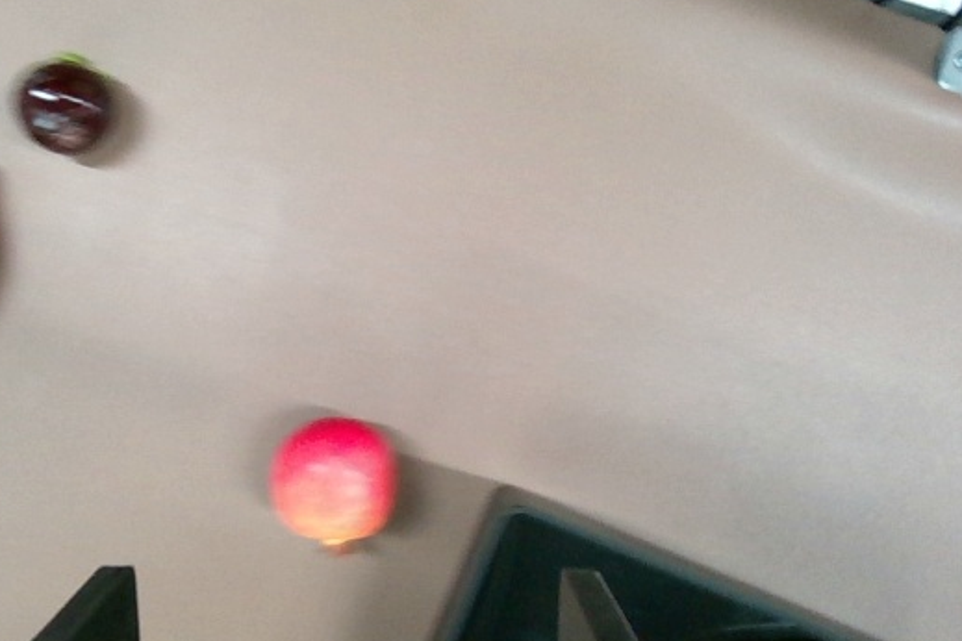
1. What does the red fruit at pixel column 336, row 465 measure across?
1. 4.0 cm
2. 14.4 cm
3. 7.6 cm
3
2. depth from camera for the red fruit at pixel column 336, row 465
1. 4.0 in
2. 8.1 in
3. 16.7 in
3
